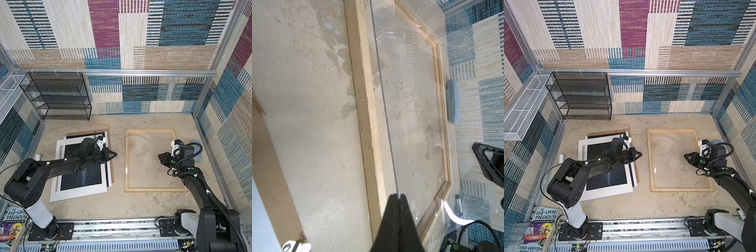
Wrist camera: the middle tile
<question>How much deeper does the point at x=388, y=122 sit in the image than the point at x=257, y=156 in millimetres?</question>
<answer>109 mm</answer>
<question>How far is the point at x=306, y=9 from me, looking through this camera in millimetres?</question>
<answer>147 mm</answer>
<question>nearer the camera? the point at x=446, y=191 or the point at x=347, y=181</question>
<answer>the point at x=347, y=181</answer>
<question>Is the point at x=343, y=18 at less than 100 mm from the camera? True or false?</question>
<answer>false</answer>
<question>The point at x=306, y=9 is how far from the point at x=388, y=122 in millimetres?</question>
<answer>155 mm</answer>
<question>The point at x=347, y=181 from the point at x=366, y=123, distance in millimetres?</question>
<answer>67 mm</answer>
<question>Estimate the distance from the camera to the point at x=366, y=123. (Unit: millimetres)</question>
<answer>179 mm</answer>
